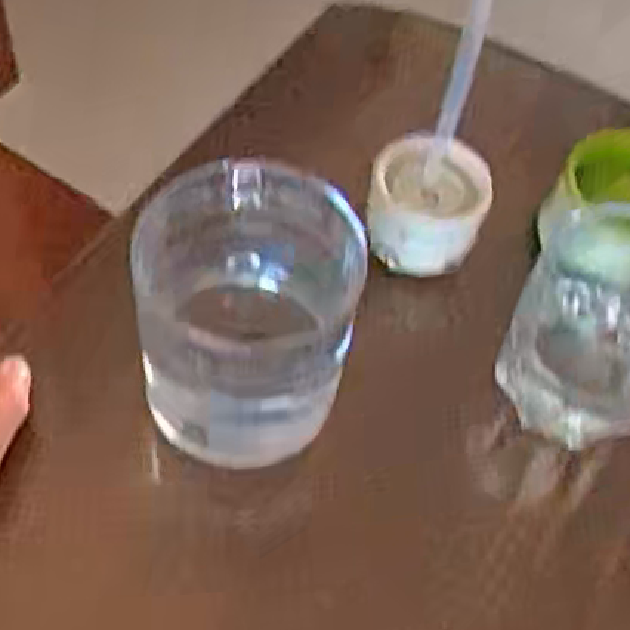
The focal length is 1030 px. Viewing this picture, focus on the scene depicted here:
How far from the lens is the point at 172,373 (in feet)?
1.380

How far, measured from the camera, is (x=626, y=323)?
1.595 ft

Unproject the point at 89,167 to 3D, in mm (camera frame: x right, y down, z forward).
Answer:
(-232, -151, 1057)

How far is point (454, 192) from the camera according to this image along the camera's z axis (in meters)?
0.519

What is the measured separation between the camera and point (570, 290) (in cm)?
47.7

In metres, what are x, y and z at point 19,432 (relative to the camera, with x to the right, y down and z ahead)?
(-0.125, 0.050, 0.430)

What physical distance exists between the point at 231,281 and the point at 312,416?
7.1 centimetres

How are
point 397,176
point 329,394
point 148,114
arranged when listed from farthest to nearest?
point 148,114 > point 397,176 > point 329,394

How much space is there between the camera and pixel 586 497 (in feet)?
1.648

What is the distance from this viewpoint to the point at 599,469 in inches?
19.66

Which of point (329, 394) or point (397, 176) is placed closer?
point (329, 394)

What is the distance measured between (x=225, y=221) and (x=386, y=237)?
105 mm

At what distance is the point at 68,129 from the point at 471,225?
610 millimetres

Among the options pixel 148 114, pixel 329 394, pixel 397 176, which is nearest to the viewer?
pixel 329 394

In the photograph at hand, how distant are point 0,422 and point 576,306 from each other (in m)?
0.263

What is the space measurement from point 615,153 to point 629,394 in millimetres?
143

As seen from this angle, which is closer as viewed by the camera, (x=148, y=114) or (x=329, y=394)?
(x=329, y=394)

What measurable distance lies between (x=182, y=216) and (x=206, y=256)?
2.4 cm

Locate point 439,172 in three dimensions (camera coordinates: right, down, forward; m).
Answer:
(0.062, -0.071, 0.518)

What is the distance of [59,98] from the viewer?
966 mm

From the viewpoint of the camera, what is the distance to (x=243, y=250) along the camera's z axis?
0.449m

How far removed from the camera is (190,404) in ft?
1.417
